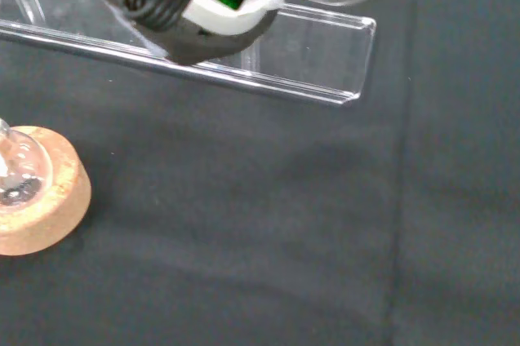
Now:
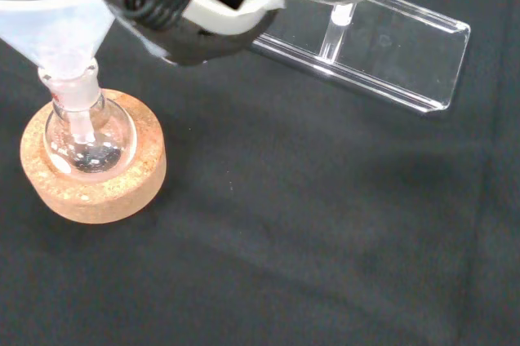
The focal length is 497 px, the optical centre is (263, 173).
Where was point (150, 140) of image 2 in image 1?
[65, 165]
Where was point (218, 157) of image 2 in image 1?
[141, 175]
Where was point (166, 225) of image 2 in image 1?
[93, 245]
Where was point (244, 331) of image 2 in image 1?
[177, 334]
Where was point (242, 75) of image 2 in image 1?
[161, 96]
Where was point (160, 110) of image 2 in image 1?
[82, 140]
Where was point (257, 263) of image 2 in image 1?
[186, 267]
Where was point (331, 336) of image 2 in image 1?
[263, 325]
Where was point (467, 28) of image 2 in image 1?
[372, 22]
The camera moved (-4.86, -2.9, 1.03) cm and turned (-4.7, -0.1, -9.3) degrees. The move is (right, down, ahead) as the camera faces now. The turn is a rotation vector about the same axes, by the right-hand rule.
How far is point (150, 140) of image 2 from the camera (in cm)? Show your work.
Same point in image 1: (65, 165)
Lens distortion: small
Corrected for the turn = (65, 165) rotated by (4.7, 0.1, 9.3) degrees = (72, 92)
Disparity in x = 72 - 150 = -78 px
Pixels from centre = 72 - 263 = -191 px
Depth = (focal length * move right - pixels from centre * move ahead) / disparity = (497 * (-4.86) - (-191) * 1.03) / (-78) = (-2415.42 - (-196.73)) / (-78) = -2218.69 / (-78) = 28.4 cm
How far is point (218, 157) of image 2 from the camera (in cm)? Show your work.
Same point in image 1: (141, 175)
Lens distortion: small
Corrected for the turn = (141, 175) rotated by (4.7, 0.1, 9.3) degrees = (146, 115)
Disparity in x = 146 - 218 = -72 px
Pixels from centre = 146 - 263 = -117 px
Depth = (focal length * move right - pixels from centre * move ahead) / disparity = (497 * (-4.86) - (-117) * 1.03) / (-72) = (-2415.42 - (-120.51)) / (-72) = -2294.91 / (-72) = 31.9 cm
